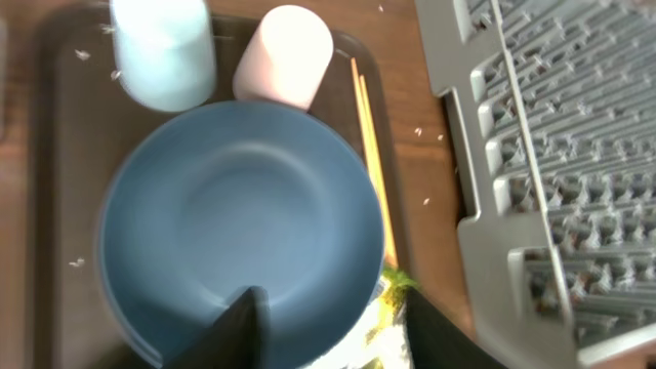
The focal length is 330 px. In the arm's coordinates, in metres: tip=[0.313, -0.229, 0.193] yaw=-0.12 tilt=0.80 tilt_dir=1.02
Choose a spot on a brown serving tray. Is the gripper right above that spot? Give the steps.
Brown serving tray: pixel (92, 124)
Where the gripper would land: (232, 281)
Gap right in the picture ≈ -0.114 m
Gap up in the picture ≈ 0.116 m
Picture right, in the arm's axes = (cos(yaw), sin(yaw)) = (cos(-0.12), sin(-0.12)) = (0.993, -0.120)
Picture up, in the arm's axes = (-sin(yaw), cos(yaw)) = (0.120, 0.993)
Move = gap right × picture right + gap up × picture up = -0.114 × (0.993, -0.120) + 0.116 × (0.120, 0.993) = (-0.099, 0.129) m
New position = tip + move = (0.313, -0.229) + (-0.099, 0.129) = (0.214, -0.100) m
Distance to move = √((-0.099)² + 0.129²) = 0.163 m
Lined up (within 0.02 m)? 0.163 ≥ 0.02, so no
